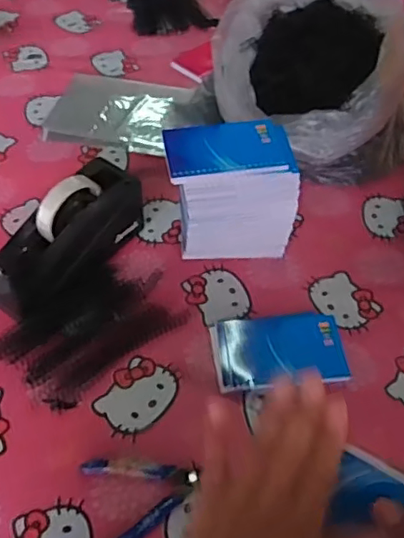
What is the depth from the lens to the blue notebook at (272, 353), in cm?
64.1
